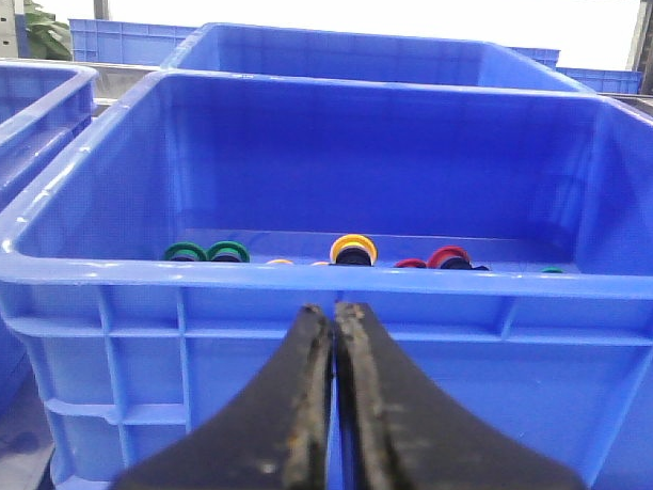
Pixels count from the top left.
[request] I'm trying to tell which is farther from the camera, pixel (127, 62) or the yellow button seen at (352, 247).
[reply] Pixel (127, 62) lies farther out.
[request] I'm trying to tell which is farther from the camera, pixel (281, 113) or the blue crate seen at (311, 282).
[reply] Pixel (281, 113) lies farther out.
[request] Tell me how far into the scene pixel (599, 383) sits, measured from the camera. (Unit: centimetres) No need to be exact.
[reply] 25 cm, roughly.
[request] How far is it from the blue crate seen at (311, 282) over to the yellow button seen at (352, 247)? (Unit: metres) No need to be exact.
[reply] It comes to 0.23 m.
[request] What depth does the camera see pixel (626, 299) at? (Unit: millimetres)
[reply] Roughly 220 mm from the viewpoint.
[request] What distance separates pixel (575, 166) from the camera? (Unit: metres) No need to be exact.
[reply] Roughly 0.52 m from the viewpoint.
